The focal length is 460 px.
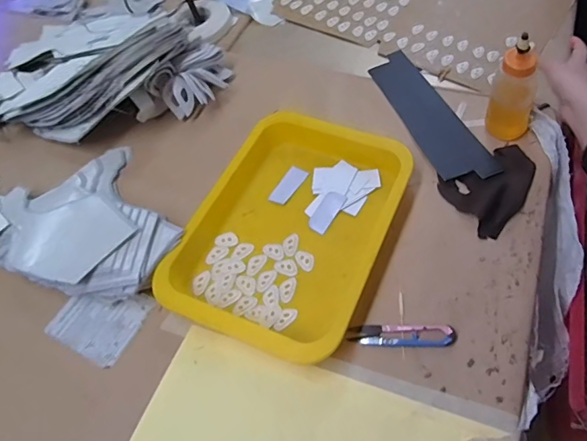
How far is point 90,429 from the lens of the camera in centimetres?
46.4

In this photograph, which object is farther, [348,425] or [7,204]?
[7,204]

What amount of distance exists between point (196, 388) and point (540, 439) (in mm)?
832

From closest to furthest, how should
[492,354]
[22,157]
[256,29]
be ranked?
[492,354], [22,157], [256,29]

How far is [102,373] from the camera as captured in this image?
48.3 cm

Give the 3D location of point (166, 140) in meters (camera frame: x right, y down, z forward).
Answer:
(-0.159, -0.106, 0.619)

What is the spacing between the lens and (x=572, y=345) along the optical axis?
58.4 centimetres

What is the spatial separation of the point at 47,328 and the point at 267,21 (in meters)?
0.536

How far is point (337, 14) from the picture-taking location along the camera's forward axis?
728 mm

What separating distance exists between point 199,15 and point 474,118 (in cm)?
48.6

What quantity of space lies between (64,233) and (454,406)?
41.5 cm

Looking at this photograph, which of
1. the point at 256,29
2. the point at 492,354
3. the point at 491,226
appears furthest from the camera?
the point at 256,29

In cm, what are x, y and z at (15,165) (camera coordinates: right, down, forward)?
(-34.2, -7.4, 64.1)

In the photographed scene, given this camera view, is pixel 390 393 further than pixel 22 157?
No

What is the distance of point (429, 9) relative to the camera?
27.52 inches

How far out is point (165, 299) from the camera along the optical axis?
18.42 inches

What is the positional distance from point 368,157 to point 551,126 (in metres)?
0.227

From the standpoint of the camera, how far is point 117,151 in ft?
2.038

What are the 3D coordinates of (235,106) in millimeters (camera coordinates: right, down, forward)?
(-76, -156, 629)

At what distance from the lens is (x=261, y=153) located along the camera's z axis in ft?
1.802

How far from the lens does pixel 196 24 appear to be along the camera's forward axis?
0.761 metres

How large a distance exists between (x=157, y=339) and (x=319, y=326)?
0.561 feet
